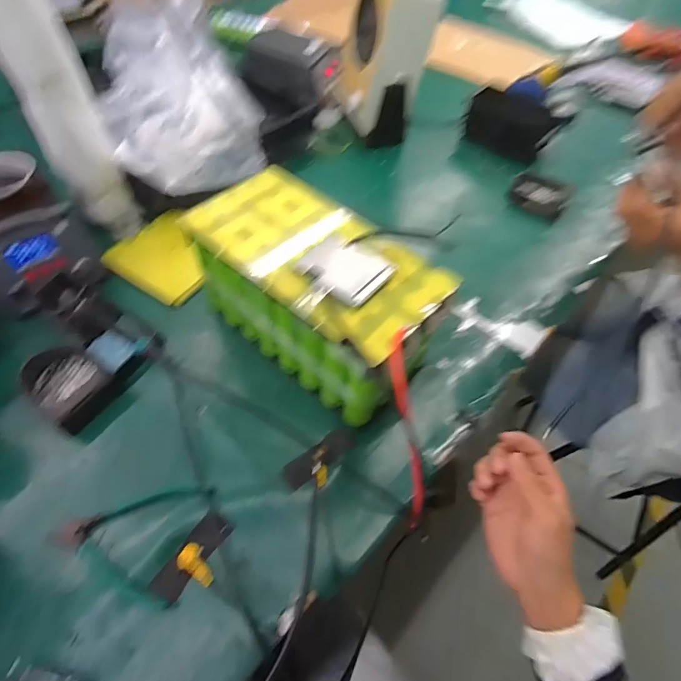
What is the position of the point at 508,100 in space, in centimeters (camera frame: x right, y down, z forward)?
(32.2, -46.0, 78.1)

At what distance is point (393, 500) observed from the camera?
0.411 metres

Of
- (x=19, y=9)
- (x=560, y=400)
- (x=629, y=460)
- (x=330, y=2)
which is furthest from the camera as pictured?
(x=330, y=2)

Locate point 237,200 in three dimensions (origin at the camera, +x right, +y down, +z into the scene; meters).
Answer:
(-0.118, -0.160, 0.465)

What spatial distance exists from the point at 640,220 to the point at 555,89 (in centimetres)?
64.9

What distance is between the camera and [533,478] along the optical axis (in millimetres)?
358

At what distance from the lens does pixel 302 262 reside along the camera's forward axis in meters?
0.393

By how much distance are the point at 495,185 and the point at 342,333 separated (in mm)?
585

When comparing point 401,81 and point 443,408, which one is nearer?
point 443,408

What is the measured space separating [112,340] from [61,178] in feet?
0.775

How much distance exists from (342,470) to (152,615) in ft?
0.695

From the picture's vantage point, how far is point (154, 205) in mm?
643

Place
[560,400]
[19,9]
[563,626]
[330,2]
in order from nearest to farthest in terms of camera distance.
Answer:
[563,626], [19,9], [560,400], [330,2]

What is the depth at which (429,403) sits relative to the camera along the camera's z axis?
0.498 m

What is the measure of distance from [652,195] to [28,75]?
27.49 inches

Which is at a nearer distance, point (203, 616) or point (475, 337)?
point (203, 616)

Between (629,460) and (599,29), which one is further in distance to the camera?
(599,29)

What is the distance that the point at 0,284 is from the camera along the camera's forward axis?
0.492m

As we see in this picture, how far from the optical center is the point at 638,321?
687mm

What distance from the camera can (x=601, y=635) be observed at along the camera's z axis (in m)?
0.331

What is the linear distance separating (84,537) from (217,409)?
171mm

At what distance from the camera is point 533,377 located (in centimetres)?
78.7

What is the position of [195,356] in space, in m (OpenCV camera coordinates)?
(-0.181, 0.020, 0.510)
